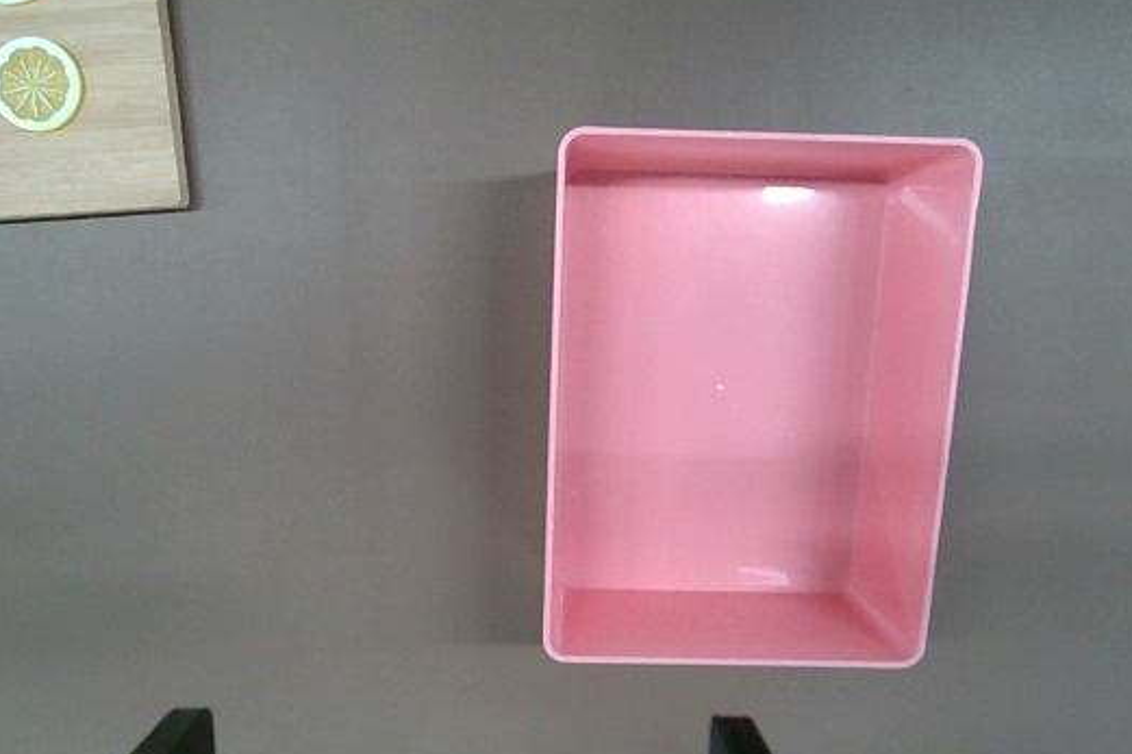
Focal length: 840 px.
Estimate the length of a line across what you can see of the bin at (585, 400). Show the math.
Real size ≈ 25.5 cm
Edges: (551, 393), (955, 407)
Size in pixels = √((955 − 551)² + (407 − 393)²) = 404 px
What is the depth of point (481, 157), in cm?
56.7
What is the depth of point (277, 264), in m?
0.579
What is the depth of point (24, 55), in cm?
54.2
